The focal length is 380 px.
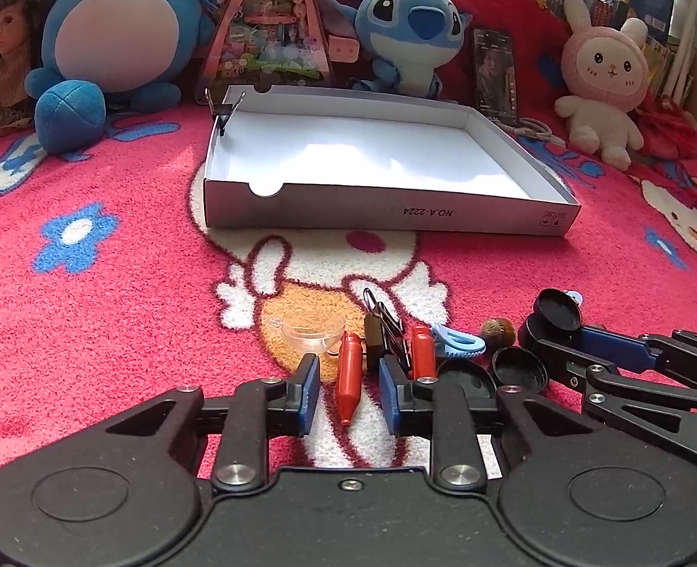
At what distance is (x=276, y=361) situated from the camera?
0.171m

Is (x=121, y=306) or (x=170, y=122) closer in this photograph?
(x=121, y=306)

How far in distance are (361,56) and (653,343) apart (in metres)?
0.457

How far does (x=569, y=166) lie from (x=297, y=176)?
15.32 inches

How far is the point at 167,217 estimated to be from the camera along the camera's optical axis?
0.778 ft

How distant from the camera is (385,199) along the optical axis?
24.1 cm

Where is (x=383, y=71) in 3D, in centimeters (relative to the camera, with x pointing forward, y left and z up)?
(43.6, -4.5, 27.0)

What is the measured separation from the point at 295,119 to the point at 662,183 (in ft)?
1.998

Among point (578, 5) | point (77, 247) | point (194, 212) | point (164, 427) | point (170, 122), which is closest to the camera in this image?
point (164, 427)

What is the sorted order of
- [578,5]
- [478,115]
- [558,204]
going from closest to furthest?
[558,204]
[478,115]
[578,5]

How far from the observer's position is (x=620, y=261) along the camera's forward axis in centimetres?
29.0

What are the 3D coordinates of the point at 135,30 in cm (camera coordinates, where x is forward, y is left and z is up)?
(29.6, 23.0, 26.9)

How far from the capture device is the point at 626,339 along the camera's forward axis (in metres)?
0.162

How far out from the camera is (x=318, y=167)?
1.004 feet

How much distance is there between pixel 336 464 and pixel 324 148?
278mm

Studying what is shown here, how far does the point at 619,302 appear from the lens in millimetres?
251

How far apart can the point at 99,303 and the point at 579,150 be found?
642mm

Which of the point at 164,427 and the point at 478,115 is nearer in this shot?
the point at 164,427

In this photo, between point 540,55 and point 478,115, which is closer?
point 478,115

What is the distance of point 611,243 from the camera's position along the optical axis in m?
0.310

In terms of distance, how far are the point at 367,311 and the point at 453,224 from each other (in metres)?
0.108

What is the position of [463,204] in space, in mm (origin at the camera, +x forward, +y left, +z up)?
(256, -81, 55)

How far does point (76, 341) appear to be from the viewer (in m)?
0.156
